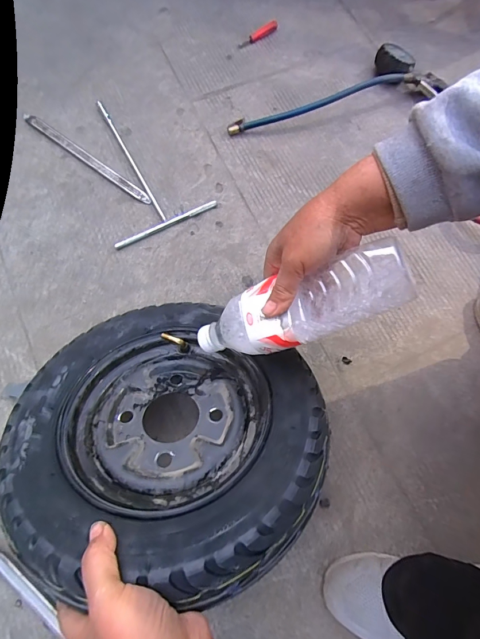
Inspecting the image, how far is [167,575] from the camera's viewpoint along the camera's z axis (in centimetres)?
25.3

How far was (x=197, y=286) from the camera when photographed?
54.4 centimetres

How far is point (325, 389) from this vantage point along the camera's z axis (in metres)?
0.506

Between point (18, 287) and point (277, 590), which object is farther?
point (18, 287)

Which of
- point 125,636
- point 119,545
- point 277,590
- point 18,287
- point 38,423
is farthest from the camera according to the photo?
point 18,287

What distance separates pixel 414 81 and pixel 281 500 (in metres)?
0.749

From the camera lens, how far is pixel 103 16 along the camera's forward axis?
70.6 cm

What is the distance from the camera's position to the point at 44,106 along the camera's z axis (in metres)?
0.626

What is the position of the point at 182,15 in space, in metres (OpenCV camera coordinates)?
(-0.118, -0.622, 0.711)

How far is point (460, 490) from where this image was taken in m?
0.474

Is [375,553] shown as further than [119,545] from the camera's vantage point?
Yes

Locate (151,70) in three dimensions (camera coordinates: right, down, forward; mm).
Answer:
(-168, -475, 662)

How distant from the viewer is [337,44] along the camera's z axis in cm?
70.7

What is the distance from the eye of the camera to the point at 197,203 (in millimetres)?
585

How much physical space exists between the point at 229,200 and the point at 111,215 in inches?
7.77

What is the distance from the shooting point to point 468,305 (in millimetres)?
546

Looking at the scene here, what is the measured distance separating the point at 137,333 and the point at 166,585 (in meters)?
0.265

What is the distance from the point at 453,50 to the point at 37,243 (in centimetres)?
90.1

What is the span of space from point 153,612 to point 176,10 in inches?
37.95

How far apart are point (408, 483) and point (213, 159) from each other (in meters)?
0.592

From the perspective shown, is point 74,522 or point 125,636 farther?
point 74,522

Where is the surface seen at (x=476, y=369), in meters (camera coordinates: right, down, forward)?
(0.353, 0.075, 0.519)

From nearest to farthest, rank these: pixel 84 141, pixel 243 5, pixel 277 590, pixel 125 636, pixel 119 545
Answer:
pixel 125 636 < pixel 119 545 < pixel 277 590 < pixel 84 141 < pixel 243 5
